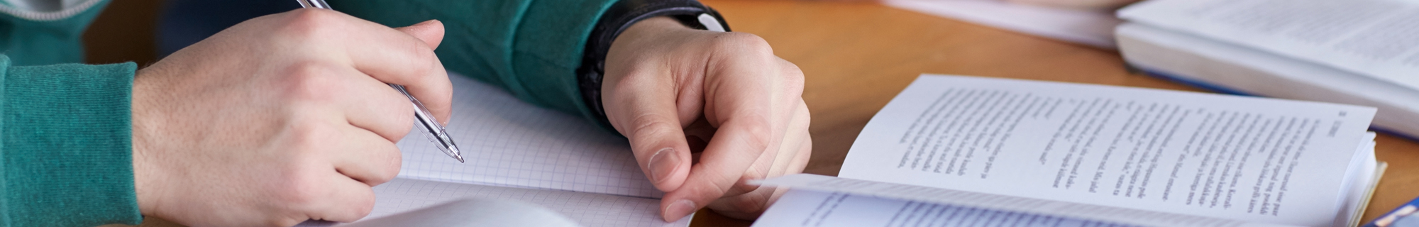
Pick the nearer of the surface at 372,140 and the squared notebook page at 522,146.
Should be the surface at 372,140.

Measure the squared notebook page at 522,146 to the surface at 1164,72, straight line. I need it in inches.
It's about 17.1 in.

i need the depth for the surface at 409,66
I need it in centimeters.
Roughly 39.0 cm from the viewpoint.

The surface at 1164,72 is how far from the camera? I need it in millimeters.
Around 673 mm.

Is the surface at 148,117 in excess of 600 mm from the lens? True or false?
False

